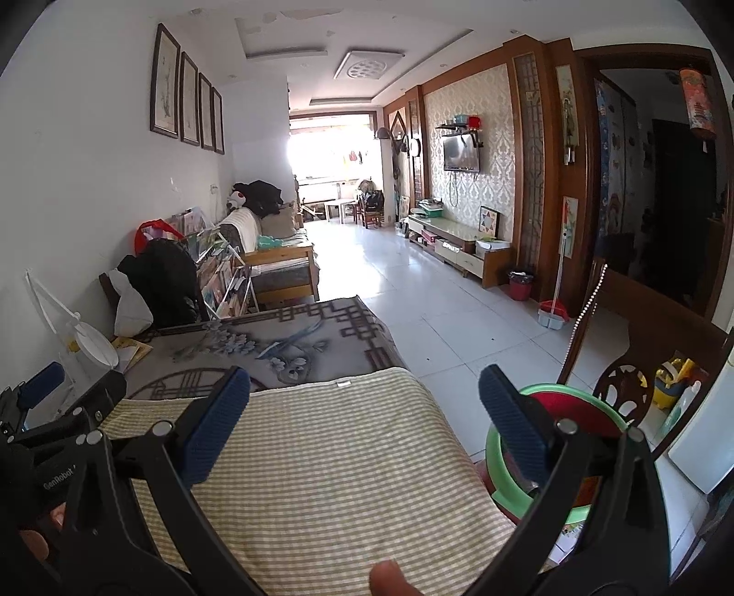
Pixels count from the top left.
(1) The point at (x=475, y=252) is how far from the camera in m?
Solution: 2.64 meters
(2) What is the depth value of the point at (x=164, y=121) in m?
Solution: 1.13 meters
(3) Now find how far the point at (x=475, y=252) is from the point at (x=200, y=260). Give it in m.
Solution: 2.37 meters
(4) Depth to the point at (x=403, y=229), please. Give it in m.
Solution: 4.31 meters
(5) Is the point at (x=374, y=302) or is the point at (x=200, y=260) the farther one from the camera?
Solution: the point at (x=374, y=302)
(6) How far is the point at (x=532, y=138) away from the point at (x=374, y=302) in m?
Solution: 2.01 meters
